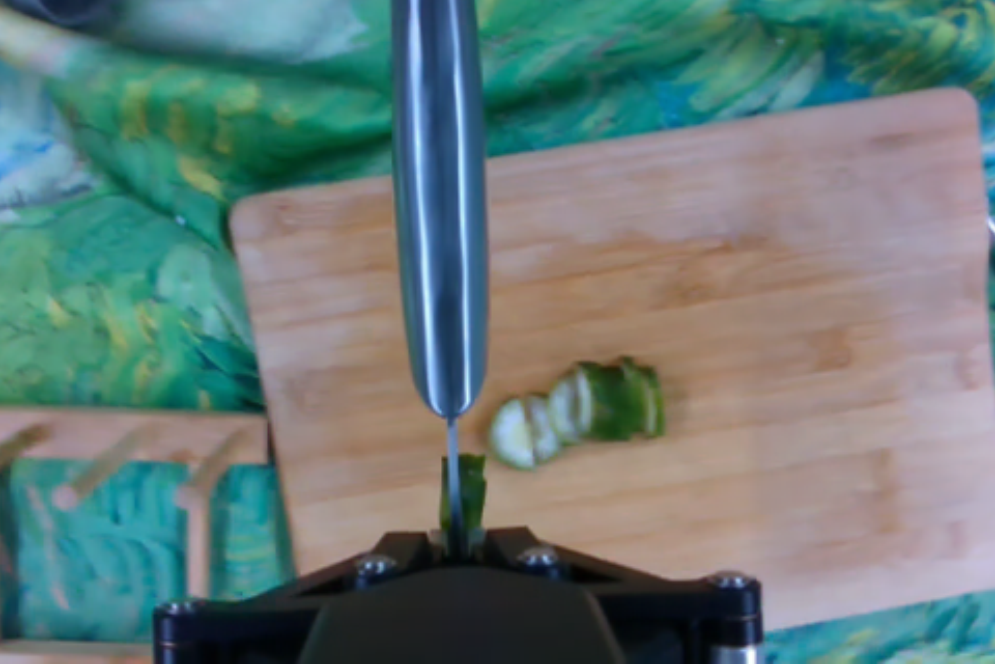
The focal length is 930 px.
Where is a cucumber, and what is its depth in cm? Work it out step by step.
Pixel: (583, 407)
Opposite edges: (487, 433), (659, 389)
Size in pixels = √((659 - 487)² + (433 - 389)²) = 178 px
Real size ≈ 7.9 cm
Distance from the camera = focal length × real size / size in pixels = 930 × 7.9 / 178 = 41.3 cm
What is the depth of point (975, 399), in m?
0.433
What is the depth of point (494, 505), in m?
0.426
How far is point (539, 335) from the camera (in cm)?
42.1
